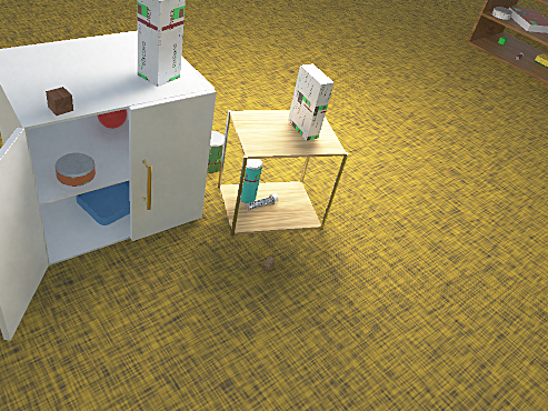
**Question:** How far away does the box near x=159, y=33 sit from the point where this was shot? Use a full sentence.
**Answer:** The range from the camera to the box near x=159, y=33 is 101.3 cm.

**Question:** Looking at this photo, is the tray near x=107, y=202 or the can near x=75, y=169 farther from where the picture was taken? Use a full sentence.
**Answer:** Of the tray near x=107, y=202 and the can near x=75, y=169, the camera is farther from the tray.

**Question:** which is deeper point x=232, y=212 or point x=56, y=348
Use a full sentence.
**Answer:** When point x=232, y=212 and point x=56, y=348 are compared by camera distance, the farther is point x=232, y=212.

